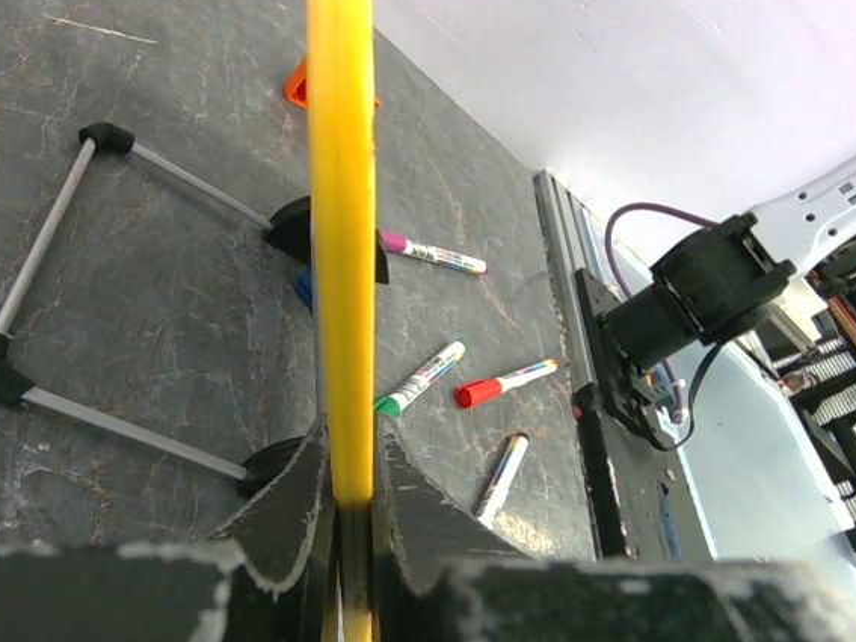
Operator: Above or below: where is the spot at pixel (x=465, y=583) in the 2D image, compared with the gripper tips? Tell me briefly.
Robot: The spot at pixel (x=465, y=583) appears below the gripper tips in the 2D image.
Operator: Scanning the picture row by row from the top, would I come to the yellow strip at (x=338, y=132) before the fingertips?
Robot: Yes.
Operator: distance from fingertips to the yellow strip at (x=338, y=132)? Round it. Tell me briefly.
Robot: Looks like 10cm.
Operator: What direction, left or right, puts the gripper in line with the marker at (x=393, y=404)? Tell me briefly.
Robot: Right, judging by the image.
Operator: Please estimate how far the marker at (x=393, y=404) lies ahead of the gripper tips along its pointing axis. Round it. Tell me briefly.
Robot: 10cm ahead.
